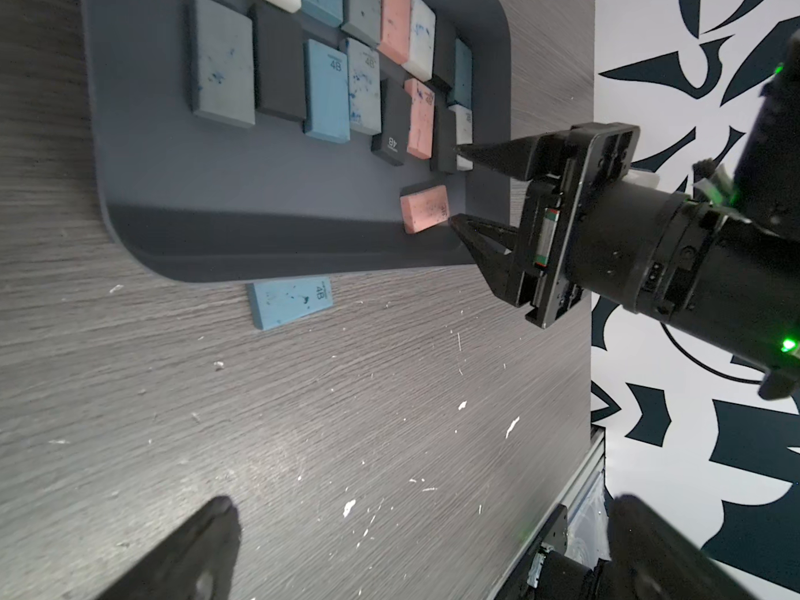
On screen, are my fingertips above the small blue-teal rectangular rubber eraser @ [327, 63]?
No.
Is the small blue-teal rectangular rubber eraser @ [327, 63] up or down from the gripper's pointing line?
Go up.
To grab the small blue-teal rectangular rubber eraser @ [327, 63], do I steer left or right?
Left.
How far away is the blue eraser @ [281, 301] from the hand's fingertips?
My estimate: 13.8cm.
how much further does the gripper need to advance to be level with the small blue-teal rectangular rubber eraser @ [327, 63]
The small blue-teal rectangular rubber eraser @ [327, 63]: 18.3cm.
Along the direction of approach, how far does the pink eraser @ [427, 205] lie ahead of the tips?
It's 22.3cm.
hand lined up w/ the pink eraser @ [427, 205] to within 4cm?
Yes.
